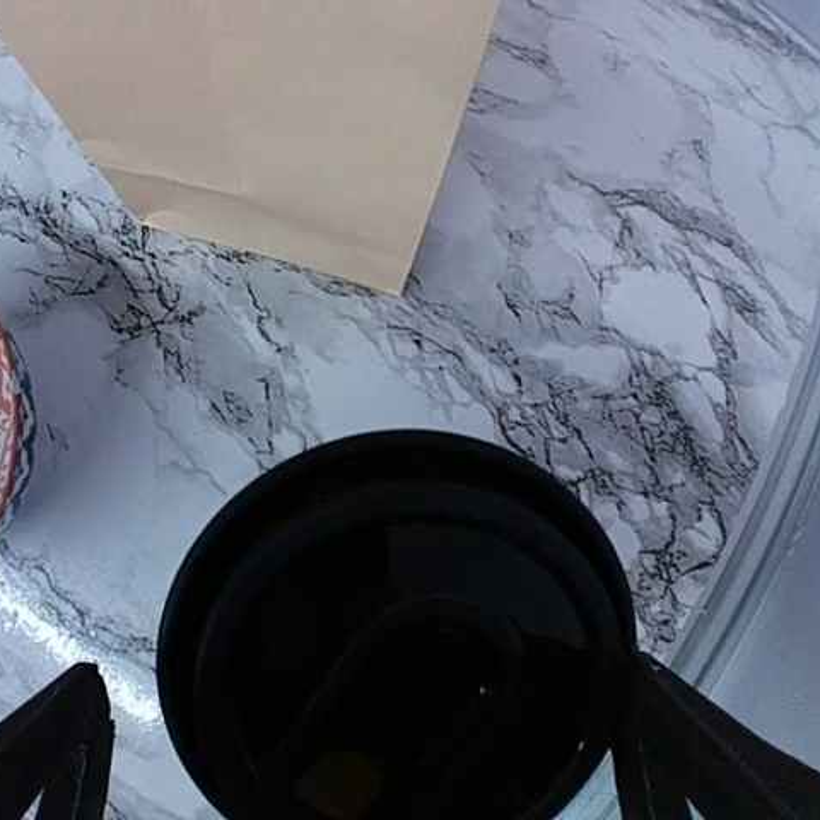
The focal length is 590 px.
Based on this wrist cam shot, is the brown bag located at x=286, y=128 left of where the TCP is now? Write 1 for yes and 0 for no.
1

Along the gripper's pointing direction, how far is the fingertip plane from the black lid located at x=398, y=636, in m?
0.007

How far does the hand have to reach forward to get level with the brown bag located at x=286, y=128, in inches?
3.1

